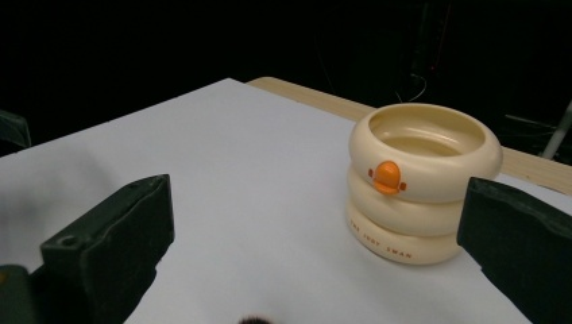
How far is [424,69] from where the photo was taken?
156.6cm

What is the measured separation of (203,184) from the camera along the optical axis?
336 millimetres

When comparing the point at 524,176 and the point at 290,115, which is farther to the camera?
the point at 290,115

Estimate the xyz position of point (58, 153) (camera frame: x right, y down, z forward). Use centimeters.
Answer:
(-32.5, -1.2, 41.6)

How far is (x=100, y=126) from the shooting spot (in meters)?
0.479

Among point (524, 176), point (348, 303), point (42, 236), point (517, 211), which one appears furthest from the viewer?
point (524, 176)

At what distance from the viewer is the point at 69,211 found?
0.315 m

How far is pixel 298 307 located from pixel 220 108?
370mm

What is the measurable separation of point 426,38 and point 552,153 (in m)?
0.780

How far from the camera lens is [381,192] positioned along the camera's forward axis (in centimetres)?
19.3

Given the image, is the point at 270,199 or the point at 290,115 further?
the point at 290,115

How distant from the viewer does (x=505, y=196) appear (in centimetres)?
7.1

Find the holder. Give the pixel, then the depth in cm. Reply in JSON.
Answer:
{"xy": [424, 182], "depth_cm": 18.1}

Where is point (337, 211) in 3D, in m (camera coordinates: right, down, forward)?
(0.050, 0.048, 0.282)

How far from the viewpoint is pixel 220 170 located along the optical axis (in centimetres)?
35.5

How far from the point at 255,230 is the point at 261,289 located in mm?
61

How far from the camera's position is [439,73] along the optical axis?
1566 millimetres

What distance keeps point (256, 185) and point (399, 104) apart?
0.168m
